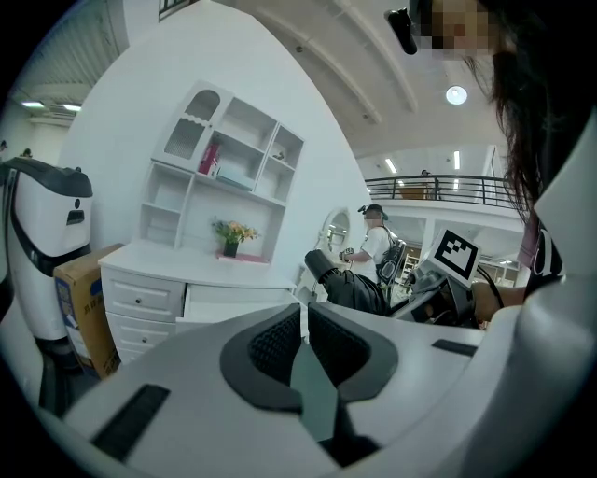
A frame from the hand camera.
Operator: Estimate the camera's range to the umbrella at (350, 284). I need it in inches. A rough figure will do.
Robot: 7 in
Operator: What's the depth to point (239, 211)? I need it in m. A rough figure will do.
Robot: 1.12 m
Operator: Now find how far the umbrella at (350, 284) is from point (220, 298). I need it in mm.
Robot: 680 mm
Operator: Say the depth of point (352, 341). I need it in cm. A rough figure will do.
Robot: 6 cm
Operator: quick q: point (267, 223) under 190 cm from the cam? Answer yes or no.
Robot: yes
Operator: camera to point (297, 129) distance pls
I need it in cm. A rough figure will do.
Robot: 129 cm
